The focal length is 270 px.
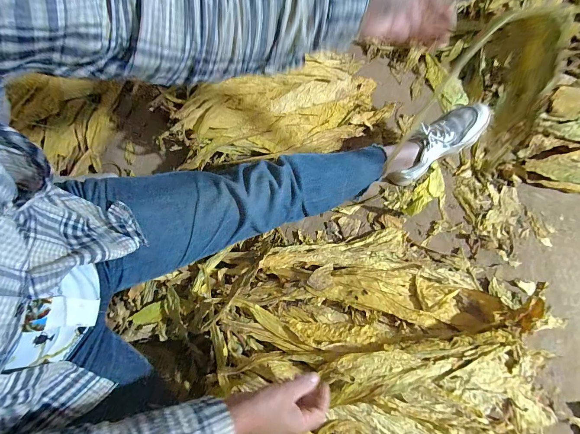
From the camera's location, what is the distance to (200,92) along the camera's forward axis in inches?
24.85

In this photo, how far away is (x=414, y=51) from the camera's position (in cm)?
91.1

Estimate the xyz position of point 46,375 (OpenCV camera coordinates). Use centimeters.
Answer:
(-29.3, 19.2, 32.5)

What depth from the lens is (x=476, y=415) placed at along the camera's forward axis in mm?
423

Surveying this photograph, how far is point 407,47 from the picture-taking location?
903 mm

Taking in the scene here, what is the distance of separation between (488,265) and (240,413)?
0.73 metres

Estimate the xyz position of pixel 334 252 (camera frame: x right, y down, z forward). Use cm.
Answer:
(10.8, 8.5, 65.2)

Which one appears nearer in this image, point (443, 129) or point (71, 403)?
point (71, 403)

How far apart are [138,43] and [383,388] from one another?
0.55 m

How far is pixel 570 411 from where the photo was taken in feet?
2.11

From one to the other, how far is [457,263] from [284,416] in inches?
23.11

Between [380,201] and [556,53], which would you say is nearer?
[556,53]

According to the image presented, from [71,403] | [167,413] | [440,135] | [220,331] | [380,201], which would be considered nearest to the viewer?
[167,413]

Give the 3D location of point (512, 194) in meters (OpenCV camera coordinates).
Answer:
(0.663, -0.068, 0.806)

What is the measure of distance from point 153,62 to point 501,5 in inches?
51.53

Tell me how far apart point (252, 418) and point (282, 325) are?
0.631 feet

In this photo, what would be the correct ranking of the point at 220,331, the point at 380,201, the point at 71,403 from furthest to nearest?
the point at 380,201
the point at 220,331
the point at 71,403

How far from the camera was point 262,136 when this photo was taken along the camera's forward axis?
0.72 metres

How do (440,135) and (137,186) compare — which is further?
(440,135)

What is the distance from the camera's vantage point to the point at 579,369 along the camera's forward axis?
676 mm

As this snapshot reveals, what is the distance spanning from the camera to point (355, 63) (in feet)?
3.01

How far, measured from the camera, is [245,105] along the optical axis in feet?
2.21

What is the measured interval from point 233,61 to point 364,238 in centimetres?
53.9
